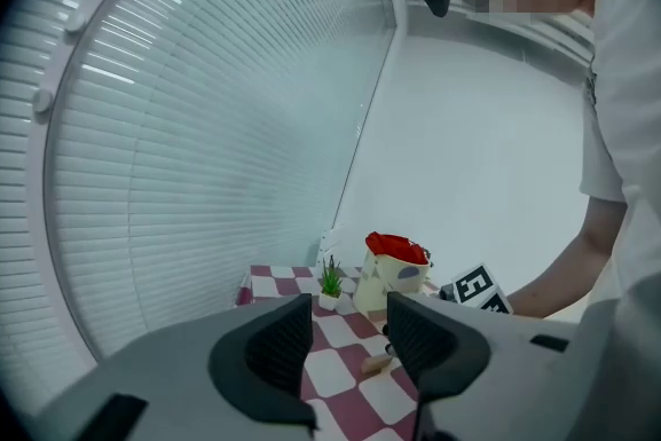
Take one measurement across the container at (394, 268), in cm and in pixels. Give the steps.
Real span ≈ 16.1 cm
Edge pixels: (361, 276), (422, 288)
Span in the image = √((422 - 361)² + (288 - 276)²) = 62 px
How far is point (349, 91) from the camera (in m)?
0.752
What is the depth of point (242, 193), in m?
0.424
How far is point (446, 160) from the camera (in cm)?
83.6
